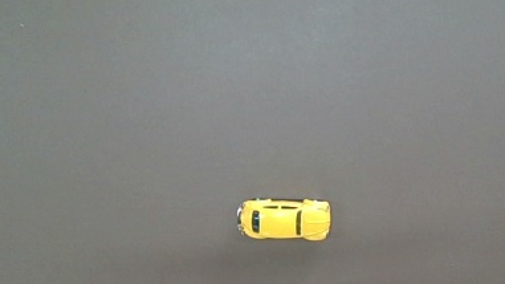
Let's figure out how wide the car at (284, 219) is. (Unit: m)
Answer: about 0.047 meters
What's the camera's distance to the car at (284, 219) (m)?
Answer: about 0.593 meters
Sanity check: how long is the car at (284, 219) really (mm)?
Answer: about 107 millimeters
